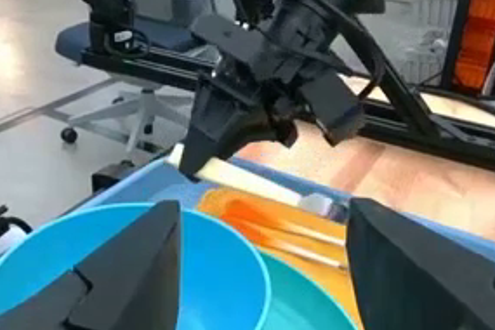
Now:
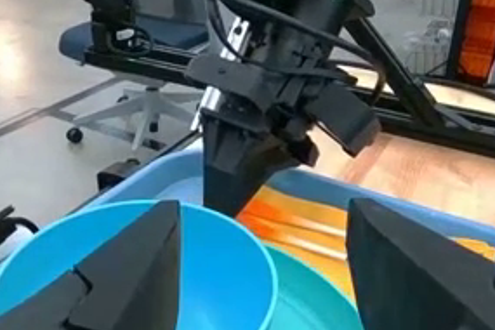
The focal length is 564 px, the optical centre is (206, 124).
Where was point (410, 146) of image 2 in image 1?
[404, 155]
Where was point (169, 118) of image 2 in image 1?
[164, 121]
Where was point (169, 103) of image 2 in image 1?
[165, 106]
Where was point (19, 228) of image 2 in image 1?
[13, 228]
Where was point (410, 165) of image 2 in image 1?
[404, 175]
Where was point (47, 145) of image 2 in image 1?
[42, 144]
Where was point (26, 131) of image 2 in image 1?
[21, 129]
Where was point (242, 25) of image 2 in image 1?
moved
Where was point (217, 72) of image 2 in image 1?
moved
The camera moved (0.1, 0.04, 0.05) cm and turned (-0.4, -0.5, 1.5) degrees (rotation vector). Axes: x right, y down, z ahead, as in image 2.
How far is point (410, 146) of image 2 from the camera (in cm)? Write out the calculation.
In image 1: (404, 155)
Lens distortion: small
Corrected for the turn = (404, 155) rotated by (0.4, 0.5, -1.5) degrees = (410, 146)
Parallax in x = 410 − 410 = 0 px, too small to triangulate
Depth ≈ 60.3 cm
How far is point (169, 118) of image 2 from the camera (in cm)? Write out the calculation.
In image 1: (164, 121)
Lens distortion: small
Corrected for the turn = (164, 121) rotated by (0.4, 0.5, -1.5) degrees = (169, 118)
Parallax in x = 169 − 169 = 0 px, too small to triangulate
Depth ≈ 253.0 cm
